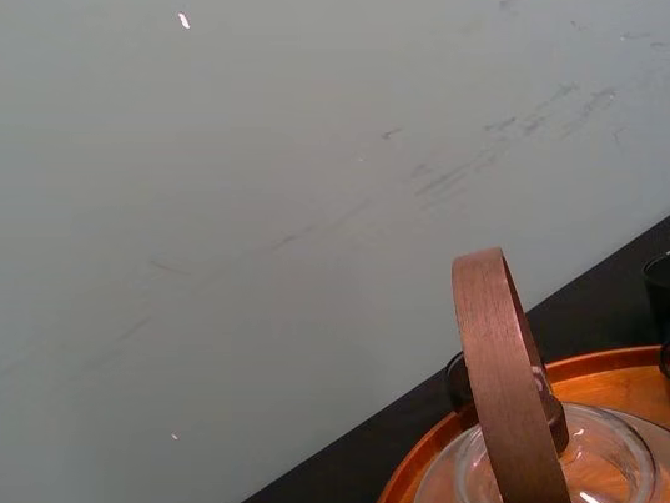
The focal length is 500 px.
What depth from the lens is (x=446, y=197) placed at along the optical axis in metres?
0.456

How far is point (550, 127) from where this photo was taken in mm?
478

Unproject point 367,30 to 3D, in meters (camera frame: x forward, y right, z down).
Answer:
(0.397, 0.026, -0.179)

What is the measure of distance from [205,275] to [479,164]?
266 mm

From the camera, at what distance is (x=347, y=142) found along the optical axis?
1.356ft

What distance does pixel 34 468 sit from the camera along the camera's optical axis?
15.41 inches

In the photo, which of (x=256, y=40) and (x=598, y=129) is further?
(x=598, y=129)

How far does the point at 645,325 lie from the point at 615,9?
0.302 meters

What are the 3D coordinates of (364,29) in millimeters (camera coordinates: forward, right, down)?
(396, 24, -180)

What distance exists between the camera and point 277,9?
1.214 feet

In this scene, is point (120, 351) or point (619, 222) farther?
point (619, 222)

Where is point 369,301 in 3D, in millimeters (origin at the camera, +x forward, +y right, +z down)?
(451, 31, 45)

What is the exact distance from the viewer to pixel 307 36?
382mm

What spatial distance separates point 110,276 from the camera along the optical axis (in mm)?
376

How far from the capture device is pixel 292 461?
1.517 ft

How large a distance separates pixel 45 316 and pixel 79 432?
0.337ft

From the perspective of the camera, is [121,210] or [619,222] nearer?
[121,210]

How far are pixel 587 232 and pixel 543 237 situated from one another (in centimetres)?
5.3

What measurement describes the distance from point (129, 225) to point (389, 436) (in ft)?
0.918

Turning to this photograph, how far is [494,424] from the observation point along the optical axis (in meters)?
0.143

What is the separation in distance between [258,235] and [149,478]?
233mm
